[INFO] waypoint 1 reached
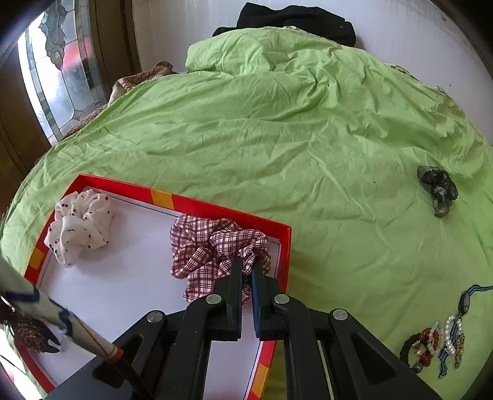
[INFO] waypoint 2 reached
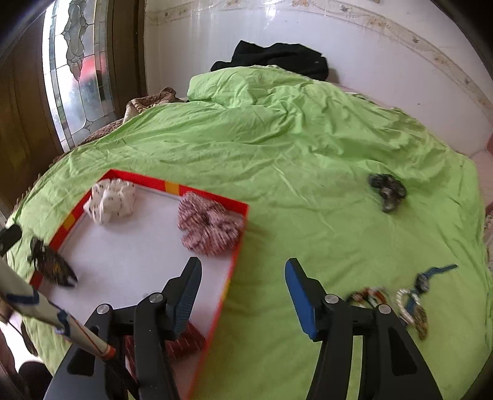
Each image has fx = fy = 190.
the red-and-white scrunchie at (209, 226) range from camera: 22.7 cm
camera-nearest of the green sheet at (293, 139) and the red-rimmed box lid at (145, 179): The red-rimmed box lid
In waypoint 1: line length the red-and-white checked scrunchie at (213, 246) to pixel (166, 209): 8.0 cm
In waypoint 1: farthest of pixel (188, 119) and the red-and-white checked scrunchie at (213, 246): Pixel (188, 119)
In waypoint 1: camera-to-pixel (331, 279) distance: 15.5 cm
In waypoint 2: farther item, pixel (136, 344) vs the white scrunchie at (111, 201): The white scrunchie at (111, 201)
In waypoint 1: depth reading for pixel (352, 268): 16.0 cm
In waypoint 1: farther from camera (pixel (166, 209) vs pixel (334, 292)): Pixel (166, 209)
